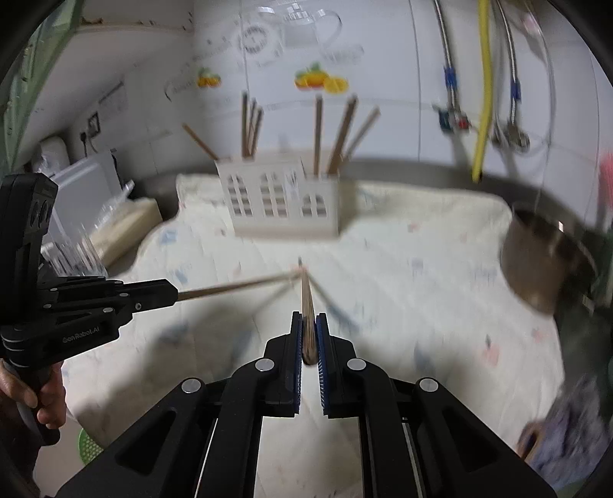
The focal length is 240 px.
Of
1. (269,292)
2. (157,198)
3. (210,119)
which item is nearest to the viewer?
(269,292)

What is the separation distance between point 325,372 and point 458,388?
0.181 m

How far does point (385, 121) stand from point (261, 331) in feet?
1.333

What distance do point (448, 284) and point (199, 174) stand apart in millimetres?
542

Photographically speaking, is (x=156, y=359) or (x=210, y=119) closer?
(x=156, y=359)

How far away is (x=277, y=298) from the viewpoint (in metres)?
0.289

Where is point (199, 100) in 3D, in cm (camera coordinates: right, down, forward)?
(-23.9, -36.2, 40.4)

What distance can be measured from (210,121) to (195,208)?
0.683 ft

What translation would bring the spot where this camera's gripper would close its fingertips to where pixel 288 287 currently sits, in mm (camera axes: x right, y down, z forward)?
(-23, -2, 176)

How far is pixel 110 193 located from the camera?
472 millimetres

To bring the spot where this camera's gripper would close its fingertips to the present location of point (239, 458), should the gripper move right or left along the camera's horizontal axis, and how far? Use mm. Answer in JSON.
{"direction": "left", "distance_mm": 16}

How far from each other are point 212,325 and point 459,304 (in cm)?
30.5

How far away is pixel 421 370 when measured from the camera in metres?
0.189

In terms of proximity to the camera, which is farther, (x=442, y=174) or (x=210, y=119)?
(x=210, y=119)

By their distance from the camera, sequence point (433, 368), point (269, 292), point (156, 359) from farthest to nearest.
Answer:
point (269, 292) → point (156, 359) → point (433, 368)

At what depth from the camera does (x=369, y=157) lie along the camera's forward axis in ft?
1.343

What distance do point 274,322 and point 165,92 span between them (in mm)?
593

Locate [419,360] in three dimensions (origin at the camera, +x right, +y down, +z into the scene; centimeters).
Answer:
(11.2, 9.8, 19.8)

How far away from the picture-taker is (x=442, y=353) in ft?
0.654

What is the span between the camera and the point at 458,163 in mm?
366

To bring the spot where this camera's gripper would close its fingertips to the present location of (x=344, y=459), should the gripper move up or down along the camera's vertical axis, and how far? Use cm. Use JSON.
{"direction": "down", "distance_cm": 11.8}

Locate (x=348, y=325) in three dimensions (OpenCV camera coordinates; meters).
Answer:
(0.046, 0.070, 0.248)

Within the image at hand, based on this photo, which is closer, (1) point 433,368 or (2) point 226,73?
(1) point 433,368

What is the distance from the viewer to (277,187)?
0.341 meters

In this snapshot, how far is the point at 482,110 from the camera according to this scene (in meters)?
0.277

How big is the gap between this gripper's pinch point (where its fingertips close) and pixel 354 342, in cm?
12.0

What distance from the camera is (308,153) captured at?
35.5 centimetres
